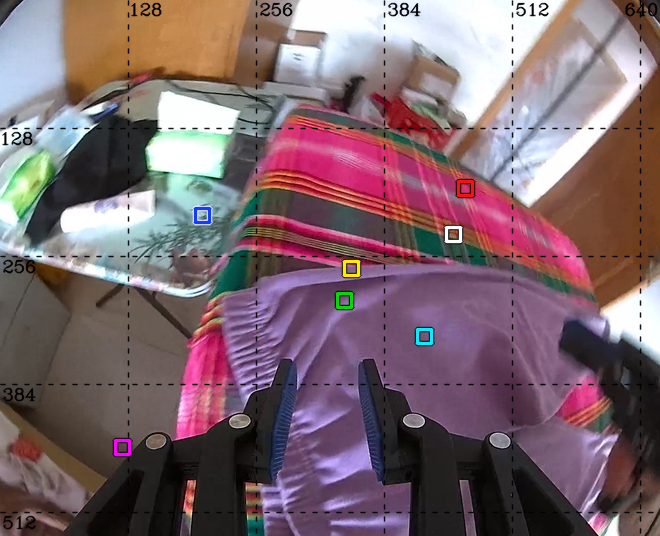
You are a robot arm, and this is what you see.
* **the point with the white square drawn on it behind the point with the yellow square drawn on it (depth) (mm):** 109
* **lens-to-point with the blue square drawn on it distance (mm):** 375
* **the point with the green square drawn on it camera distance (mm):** 210
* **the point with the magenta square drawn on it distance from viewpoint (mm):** 542
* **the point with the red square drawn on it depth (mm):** 410
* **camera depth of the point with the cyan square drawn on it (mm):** 221
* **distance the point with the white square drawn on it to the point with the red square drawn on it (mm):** 137
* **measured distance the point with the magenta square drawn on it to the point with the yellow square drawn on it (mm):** 880
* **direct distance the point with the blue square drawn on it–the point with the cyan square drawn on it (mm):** 332
